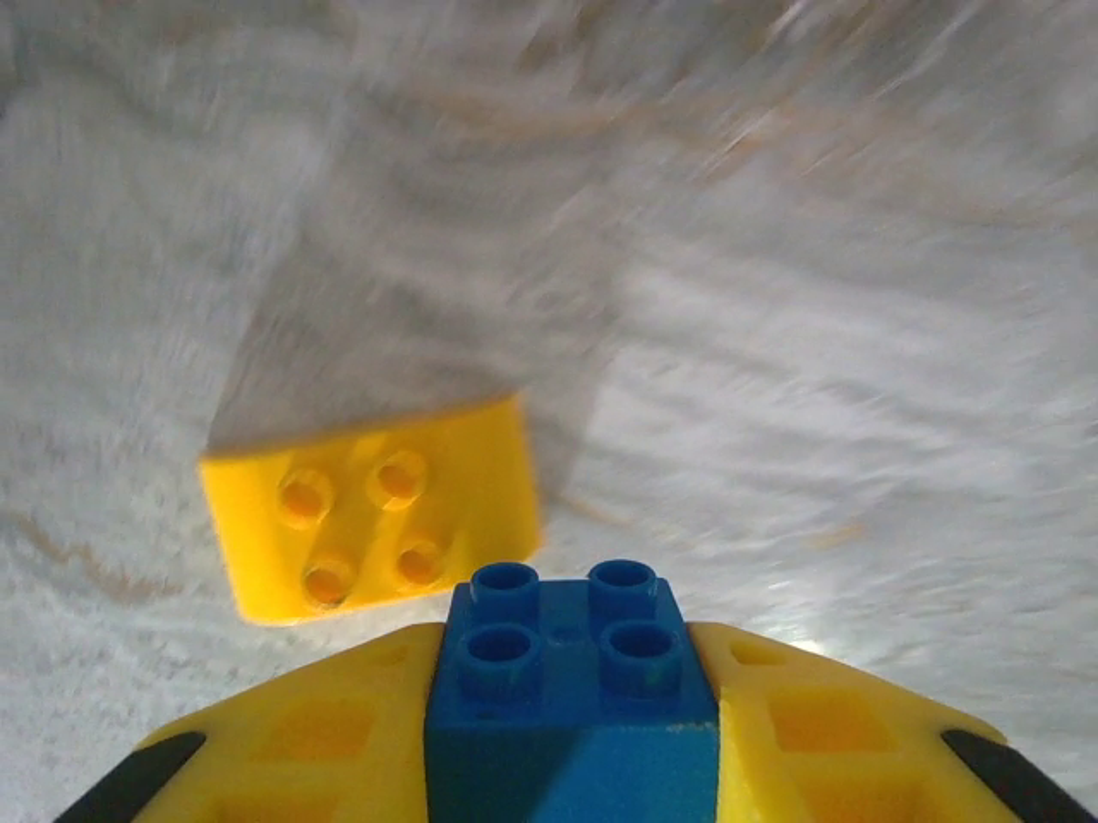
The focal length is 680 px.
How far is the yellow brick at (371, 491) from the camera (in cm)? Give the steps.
Actual size ≈ 3.0 cm
Endpoints: (359, 429), (393, 601)
Size in the image = √((393 − 359)² + (601 − 429)²) = 175 px
Depth = focal length × actual size / size in the image = 680 × 3.0 / 175 = 11.7 cm
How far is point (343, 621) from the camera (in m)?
0.142
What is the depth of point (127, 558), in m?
0.134
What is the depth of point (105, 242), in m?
0.125
